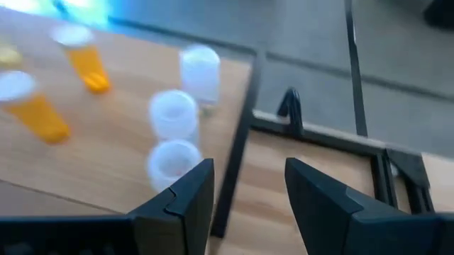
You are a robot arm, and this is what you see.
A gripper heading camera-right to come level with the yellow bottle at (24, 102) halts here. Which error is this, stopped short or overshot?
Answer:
overshot
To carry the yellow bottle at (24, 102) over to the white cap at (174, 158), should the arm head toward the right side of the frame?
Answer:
yes
